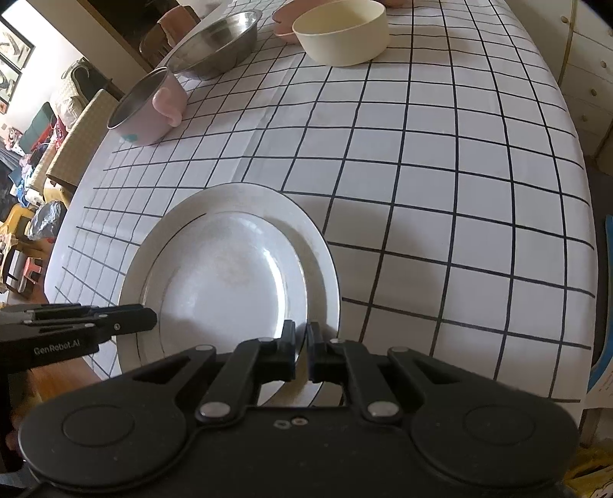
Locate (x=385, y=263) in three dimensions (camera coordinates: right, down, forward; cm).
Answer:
(6.0, 0.2, 19.6)

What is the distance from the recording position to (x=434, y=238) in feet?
0.62

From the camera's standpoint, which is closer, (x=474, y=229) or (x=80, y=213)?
(x=474, y=229)

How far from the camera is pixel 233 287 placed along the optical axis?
0.19 meters

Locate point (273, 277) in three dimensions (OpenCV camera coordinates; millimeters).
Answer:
(-18, 11, 182)

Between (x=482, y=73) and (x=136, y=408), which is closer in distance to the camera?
(x=136, y=408)

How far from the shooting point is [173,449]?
0.04m

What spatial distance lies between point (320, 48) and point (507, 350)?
1.107 ft

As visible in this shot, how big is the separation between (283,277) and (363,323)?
0.06 m

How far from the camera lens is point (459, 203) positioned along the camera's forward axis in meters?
0.19

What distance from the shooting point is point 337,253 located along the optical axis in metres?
0.21

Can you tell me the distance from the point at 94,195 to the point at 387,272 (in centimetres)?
50.1

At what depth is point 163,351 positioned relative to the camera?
19.8 centimetres

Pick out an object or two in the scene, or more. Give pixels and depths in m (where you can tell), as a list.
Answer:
- pink pot (141, 114): 0.302 m
- small plate (222, 290): 0.197 m
- cream bowl (340, 34): 0.227 m
- large plate (245, 195): 0.198 m
- steel bowl (215, 50)

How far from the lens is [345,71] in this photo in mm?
282

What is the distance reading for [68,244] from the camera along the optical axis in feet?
1.30

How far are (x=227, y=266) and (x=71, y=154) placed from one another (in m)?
2.01
